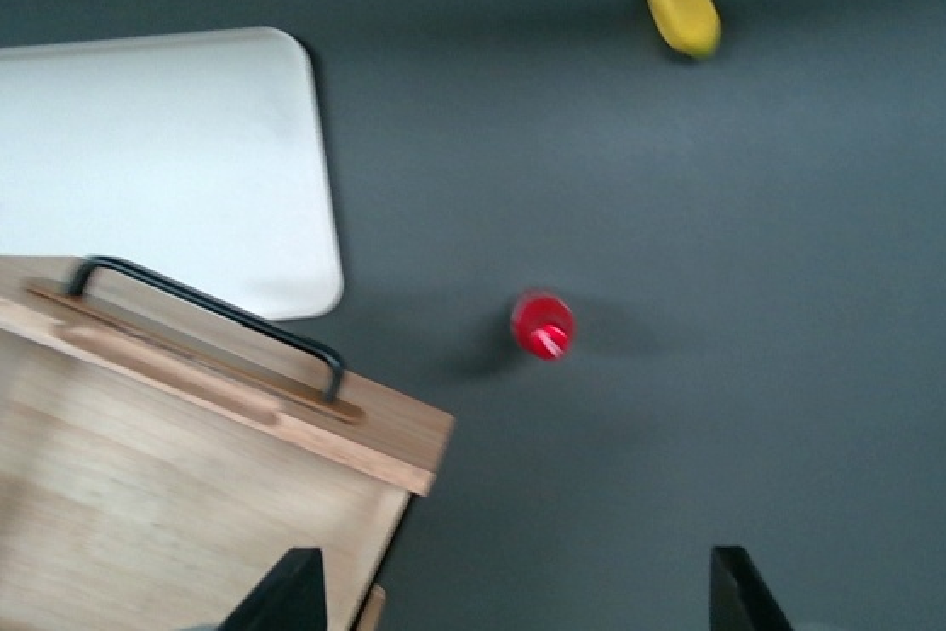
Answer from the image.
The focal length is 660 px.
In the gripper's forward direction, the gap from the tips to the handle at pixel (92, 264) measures 24 cm.
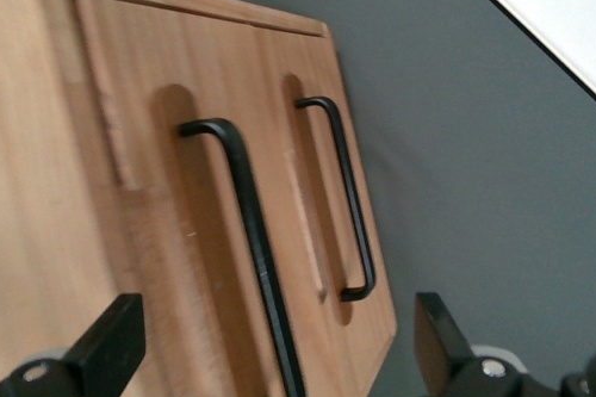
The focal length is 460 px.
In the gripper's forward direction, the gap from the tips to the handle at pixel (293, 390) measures 6 cm.
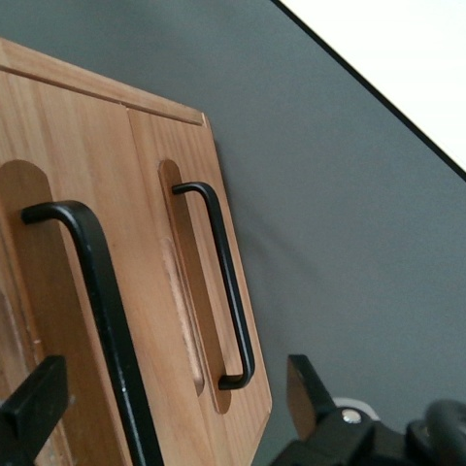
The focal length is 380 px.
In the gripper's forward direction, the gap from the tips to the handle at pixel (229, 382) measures 13 cm.
